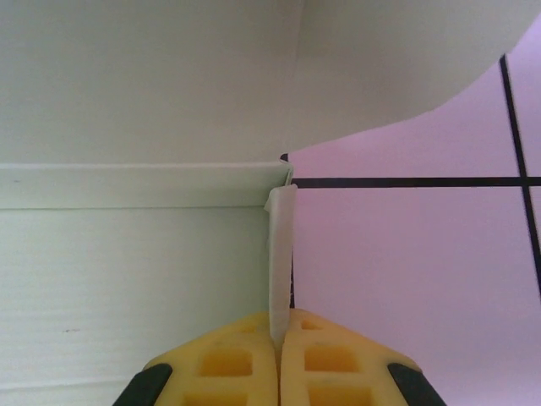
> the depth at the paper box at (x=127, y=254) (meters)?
That's 0.114 m.
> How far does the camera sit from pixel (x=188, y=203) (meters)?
Its depth is about 0.117 m.
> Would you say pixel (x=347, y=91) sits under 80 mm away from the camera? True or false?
False.
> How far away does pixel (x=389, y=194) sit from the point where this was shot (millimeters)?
It's 129 mm away.
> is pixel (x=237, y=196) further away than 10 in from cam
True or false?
False.
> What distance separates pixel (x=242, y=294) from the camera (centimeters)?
11.5 cm.
